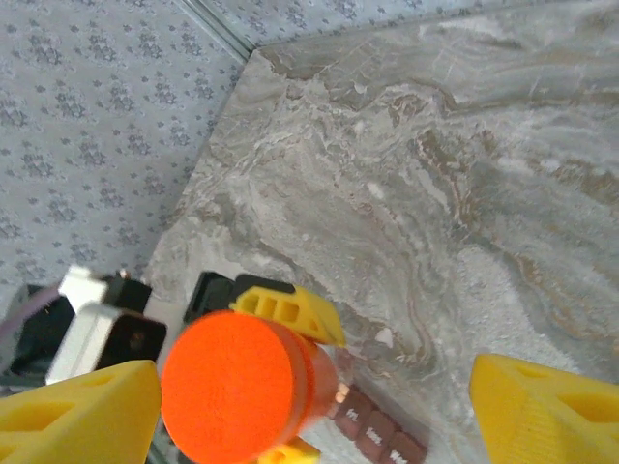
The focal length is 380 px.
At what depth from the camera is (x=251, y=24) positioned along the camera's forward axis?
2.483ft

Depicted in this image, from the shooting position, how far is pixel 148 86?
729 millimetres

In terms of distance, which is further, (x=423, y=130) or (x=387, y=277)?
(x=423, y=130)

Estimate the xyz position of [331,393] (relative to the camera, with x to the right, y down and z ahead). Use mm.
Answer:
(9, 75, 174)

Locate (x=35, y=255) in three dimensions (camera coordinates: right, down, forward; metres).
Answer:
(-0.487, 0.041, 0.661)

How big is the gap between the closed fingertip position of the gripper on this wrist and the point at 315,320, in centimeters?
10.1

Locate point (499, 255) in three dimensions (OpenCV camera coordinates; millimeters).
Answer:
(180, 22, 359)

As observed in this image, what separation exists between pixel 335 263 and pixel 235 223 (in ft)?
0.723

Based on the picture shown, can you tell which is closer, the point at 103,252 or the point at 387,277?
the point at 387,277

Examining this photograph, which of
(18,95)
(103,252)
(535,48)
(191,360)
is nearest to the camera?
(191,360)

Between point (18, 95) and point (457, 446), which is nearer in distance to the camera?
point (457, 446)

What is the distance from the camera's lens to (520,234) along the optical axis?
35.4 centimetres

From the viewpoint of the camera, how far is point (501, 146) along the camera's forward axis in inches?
15.58

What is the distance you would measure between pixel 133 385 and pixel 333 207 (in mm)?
436

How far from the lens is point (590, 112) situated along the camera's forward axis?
35.5 centimetres

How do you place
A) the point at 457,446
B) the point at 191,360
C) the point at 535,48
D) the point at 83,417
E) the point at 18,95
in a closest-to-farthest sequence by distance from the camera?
the point at 83,417 → the point at 191,360 → the point at 457,446 → the point at 535,48 → the point at 18,95

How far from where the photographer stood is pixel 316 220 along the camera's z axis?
0.515 metres

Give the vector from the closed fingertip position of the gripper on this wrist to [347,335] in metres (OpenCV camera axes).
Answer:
(0.040, 0.081, 0.332)

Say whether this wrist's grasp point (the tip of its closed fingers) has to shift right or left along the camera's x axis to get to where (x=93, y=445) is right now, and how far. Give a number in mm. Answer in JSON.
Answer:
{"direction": "left", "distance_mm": 40}

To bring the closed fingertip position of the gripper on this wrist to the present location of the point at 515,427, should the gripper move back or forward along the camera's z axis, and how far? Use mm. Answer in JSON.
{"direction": "back", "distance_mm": 19}

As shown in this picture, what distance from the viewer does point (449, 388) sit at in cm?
34.4

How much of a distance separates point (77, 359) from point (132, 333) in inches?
0.92

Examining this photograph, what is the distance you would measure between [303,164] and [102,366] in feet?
1.467

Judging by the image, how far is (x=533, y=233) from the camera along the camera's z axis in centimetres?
34.8

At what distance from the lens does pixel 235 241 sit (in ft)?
1.986

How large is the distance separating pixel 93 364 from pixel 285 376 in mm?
94

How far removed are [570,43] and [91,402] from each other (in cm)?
50.3
